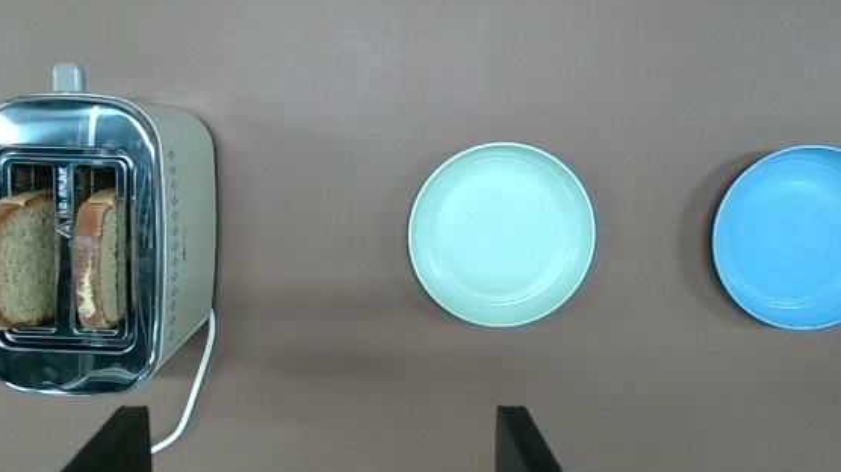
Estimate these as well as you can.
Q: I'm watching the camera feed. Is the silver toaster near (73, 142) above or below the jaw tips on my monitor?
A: Above
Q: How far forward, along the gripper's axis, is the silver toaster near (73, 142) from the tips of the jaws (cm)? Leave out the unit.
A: 31
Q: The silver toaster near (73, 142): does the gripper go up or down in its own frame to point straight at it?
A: up
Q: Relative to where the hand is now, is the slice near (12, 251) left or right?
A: left
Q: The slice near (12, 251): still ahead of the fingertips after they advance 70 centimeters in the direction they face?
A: Nope
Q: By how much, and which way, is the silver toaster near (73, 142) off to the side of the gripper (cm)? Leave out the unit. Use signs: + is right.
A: -22
